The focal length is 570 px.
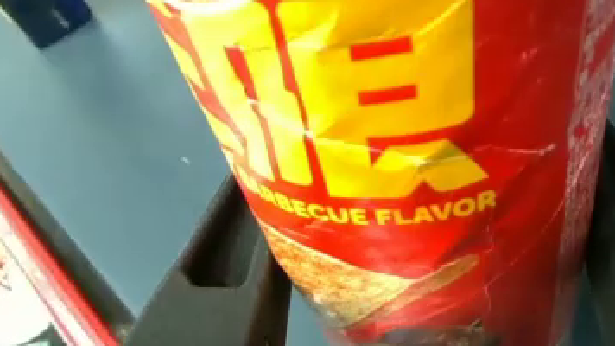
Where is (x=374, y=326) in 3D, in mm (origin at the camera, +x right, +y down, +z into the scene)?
(11, 24, 91)

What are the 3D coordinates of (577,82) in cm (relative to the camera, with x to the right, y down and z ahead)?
(3.2, -1.1, 6.3)

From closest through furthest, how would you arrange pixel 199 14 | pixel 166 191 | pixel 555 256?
pixel 199 14 < pixel 555 256 < pixel 166 191

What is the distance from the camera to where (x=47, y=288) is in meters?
0.241

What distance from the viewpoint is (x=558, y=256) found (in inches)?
3.34

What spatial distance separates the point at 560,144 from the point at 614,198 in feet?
0.099

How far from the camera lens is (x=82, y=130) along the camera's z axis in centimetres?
28.3

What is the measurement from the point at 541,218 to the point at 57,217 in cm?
22.9

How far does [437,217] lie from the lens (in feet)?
0.233

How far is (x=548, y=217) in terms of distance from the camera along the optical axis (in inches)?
3.02

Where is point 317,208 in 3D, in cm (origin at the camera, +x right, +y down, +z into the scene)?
(0.2, 0.4, 7.4)

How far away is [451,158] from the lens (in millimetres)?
64

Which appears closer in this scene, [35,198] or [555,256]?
[555,256]

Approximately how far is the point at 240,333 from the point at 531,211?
0.043m

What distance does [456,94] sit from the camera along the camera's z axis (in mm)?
59

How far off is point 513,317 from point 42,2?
29.3cm

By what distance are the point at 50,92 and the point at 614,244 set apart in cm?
28.3

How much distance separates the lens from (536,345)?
9.8 centimetres

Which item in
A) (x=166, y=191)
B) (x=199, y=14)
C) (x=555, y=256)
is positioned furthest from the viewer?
(x=166, y=191)

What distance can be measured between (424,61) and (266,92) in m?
0.018

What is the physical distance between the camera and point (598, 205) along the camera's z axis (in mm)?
94

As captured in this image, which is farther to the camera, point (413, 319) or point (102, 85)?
point (102, 85)

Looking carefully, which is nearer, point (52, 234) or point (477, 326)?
point (477, 326)
